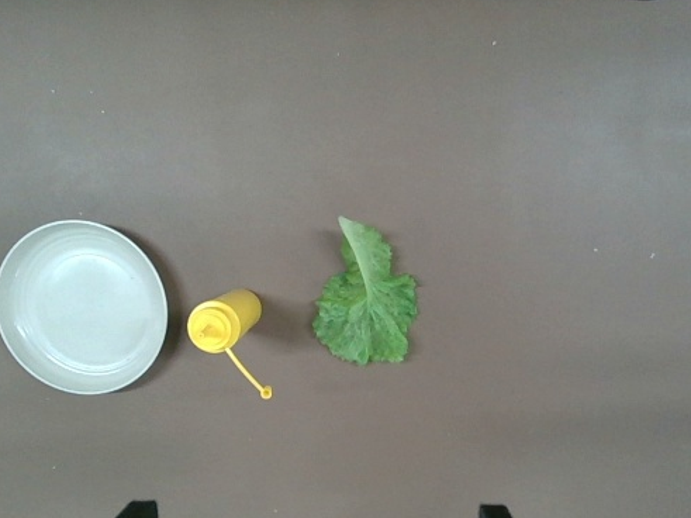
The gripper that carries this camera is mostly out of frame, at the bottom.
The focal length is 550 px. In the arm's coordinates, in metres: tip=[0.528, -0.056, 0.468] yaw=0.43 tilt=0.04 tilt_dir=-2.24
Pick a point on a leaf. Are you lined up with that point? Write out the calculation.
Leaf: at (366, 303)
Where the gripper would land: (358, 319)
Error right in the image ≈ 0.008 m
Error up in the image ≈ 0.018 m
Image right, in the arm's axes = (cos(yaw), sin(yaw)) = (cos(0.43), sin(0.43)) = (0.909, 0.417)
Image up, in the arm's axes = (-sin(yaw), cos(yaw)) = (-0.417, 0.909)
Move = error right * image right + error up * image up = 0.008 * (0.909, 0.417) + 0.018 * (-0.417, 0.909) = (0.000, 0.020) m
New position = tip + move = (0.528, -0.056) + (0.000, 0.020) = (0.528, -0.036) m
Length of the move = sqrt(0.000^2 + 0.020^2) = 0.02000 m
Lined up (within 0.02 m)? 0.02000 >= 0.02, so no
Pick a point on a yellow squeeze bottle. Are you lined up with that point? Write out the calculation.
Yellow squeeze bottle: at (220, 320)
Where the gripper would land: (358, 319)
Error right in the image ≈ -0.120 m
Error up in the image ≈ 0.017 m
Image right, in the arm's axes = (cos(yaw), sin(yaw)) = (cos(0.43), sin(0.43)) = (0.909, 0.417)
Image up, in the arm's axes = (-sin(yaw), cos(yaw)) = (-0.417, 0.909)
Move = error right * image right + error up * image up = -0.120 * (0.909, 0.417) + 0.017 * (-0.417, 0.909) = (-0.116, -0.035) m
New position = tip + move = (0.528, -0.056) + (-0.116, -0.035) = (0.412, -0.091) m
Length of the move = sqrt((-0.116)^2 + (-0.035)^2) = 0.121 m
Lined up (within 0.02 m)? 0.121 >= 0.02, so no
